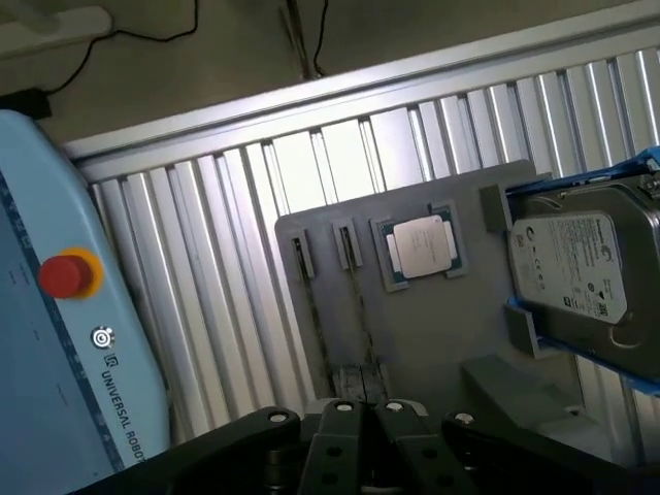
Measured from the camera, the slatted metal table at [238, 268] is 33 centimeters away.
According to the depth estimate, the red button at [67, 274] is 27 centimeters from the camera.
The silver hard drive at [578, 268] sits 23 centimeters from the camera.
